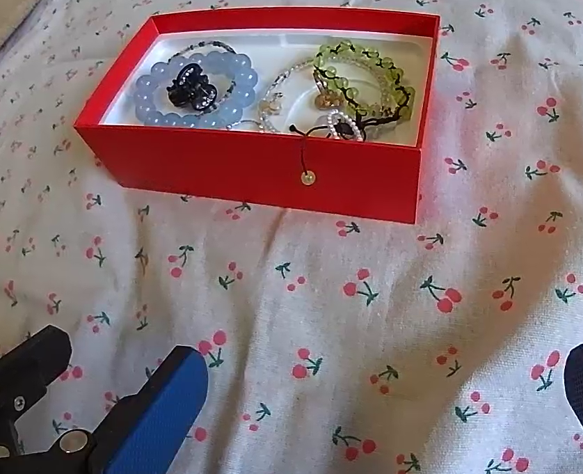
**Question:** Estimate the real-world distance between the gold bead located at (306, 177) and the surface at (187, 89).
**Answer:** 9 centimetres

**Question:** Estimate the real-world distance between the red box located at (260, 171) and the black hair clip located at (190, 85).
**Answer:** 6 centimetres

**Question:** Estimate the real-world distance between the surface at (176, 152) and the surface at (496, 378).
**Answer:** 17 centimetres

**Question:** Estimate the real-world distance between the surface at (506, 419) and the surface at (192, 58).
**Answer:** 24 centimetres

**Question:** Estimate the real-world distance between the surface at (76, 67) and the surface at (290, 326).
**Answer:** 30 centimetres

